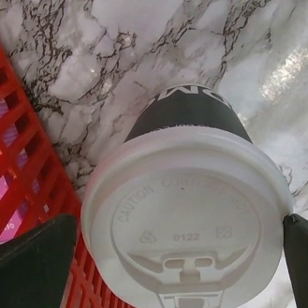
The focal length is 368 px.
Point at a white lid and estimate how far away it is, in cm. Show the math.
Position in the image: (186, 230)
Edges: (101, 276), (262, 152)
Apparent size = √((262 - 101)² + (276 - 152)²) = 203 px
True size ≈ 8.4 cm
Depth = focal length · true size / apparent size = 368 · 8.4 / 203 = 15.2 cm
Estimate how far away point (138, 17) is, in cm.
21.4
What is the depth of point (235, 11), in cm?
21.0
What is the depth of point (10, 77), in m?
0.216
